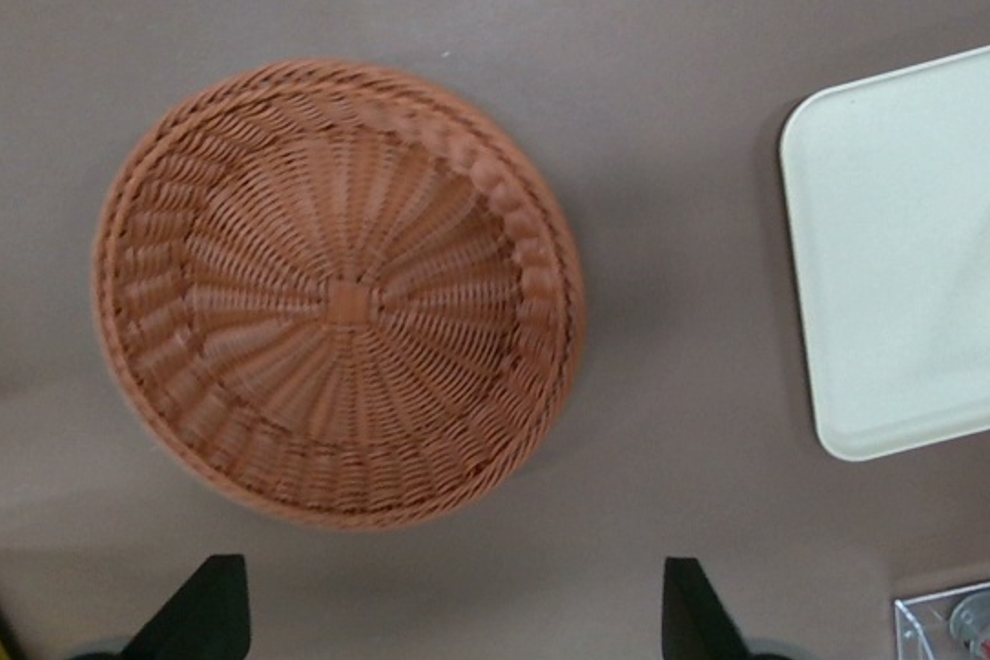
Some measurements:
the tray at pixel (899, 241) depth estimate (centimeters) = 47.3
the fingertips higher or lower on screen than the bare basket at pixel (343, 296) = lower
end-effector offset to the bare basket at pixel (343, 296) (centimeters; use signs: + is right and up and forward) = (-9.7, 3.1, 31.0)
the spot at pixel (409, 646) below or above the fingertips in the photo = below
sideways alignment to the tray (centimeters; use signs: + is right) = 27.4
